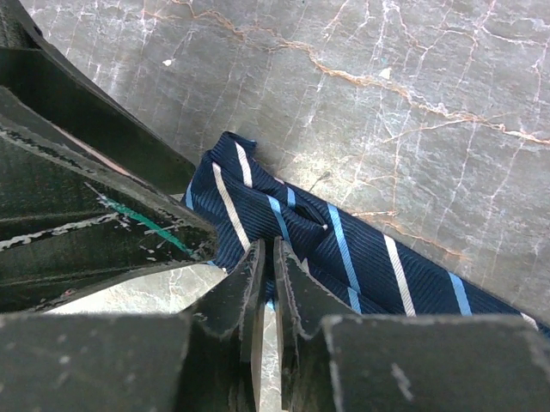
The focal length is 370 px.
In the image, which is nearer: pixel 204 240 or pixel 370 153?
pixel 204 240

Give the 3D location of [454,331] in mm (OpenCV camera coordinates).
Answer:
(16, 11, 33)

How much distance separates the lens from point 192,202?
0.155 metres

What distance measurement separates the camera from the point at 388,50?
0.488 ft

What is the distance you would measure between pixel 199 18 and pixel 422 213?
138 mm

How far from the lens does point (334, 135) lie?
0.154m

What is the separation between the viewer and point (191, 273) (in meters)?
0.174

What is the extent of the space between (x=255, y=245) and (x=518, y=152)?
10.0 cm

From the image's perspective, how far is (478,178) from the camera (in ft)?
0.444

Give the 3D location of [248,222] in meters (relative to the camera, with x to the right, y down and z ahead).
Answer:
(-0.011, 0.007, 0.149)

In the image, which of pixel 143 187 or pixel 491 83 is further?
pixel 491 83

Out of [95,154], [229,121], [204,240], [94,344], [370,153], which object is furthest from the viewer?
[229,121]

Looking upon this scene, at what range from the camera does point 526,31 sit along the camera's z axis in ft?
0.436

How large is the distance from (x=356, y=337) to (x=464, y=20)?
0.488 feet

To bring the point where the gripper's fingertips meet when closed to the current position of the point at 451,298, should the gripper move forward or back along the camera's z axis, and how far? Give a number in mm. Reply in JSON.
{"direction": "back", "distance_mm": 18}

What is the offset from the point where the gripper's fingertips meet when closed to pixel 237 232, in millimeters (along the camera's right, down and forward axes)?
(-13, -7, 1)

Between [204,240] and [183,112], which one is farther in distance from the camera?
[183,112]

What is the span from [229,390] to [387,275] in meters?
0.095

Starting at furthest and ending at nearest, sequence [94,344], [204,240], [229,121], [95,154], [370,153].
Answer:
[229,121], [370,153], [204,240], [95,154], [94,344]

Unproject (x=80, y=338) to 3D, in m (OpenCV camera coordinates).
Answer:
(-0.017, 0.012, 0.033)

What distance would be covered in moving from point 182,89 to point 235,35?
0.036 meters

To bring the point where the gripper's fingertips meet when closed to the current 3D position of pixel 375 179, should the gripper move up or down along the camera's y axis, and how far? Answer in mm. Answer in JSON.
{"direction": "up", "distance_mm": 28}

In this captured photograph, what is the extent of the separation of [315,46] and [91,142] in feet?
0.329

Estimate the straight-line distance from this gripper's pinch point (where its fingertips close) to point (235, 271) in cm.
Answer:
4.1

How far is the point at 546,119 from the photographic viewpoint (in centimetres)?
12.9

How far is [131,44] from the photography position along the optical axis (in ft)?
0.635

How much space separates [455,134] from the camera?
139 millimetres
